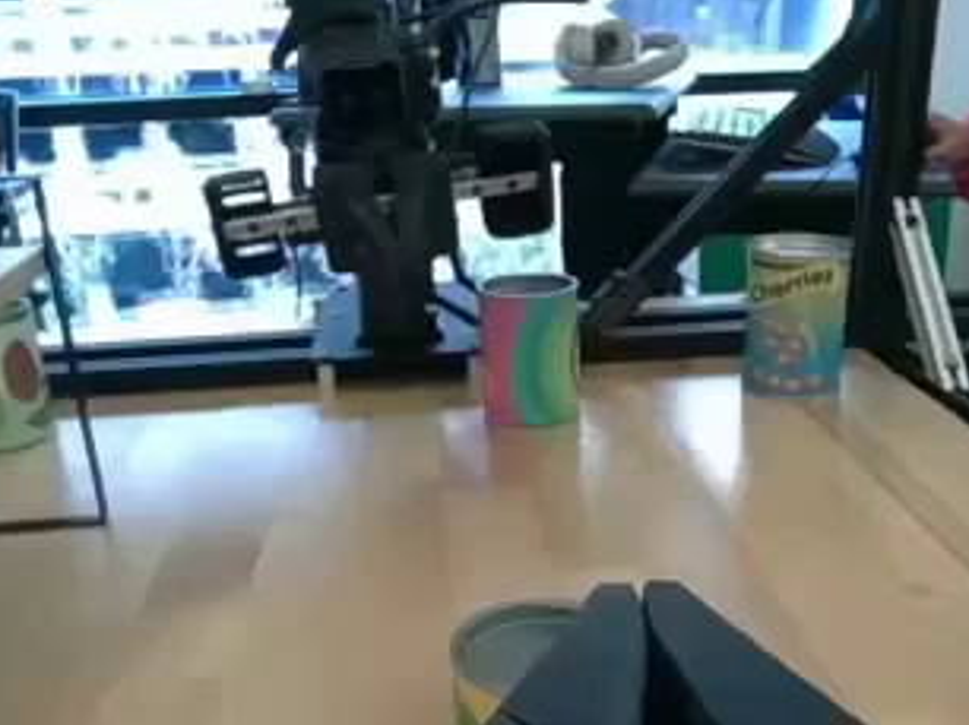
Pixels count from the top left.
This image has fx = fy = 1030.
Question: width of the blue-labelled can, in centimetres?
Answer: About 6.2cm.

Question: Longest side of the blue-labelled can — how long, in centimetres?
Answer: About 10.4cm.

Question: The blue-labelled can — depth, in centimetres?
Answer: About 65.6cm.

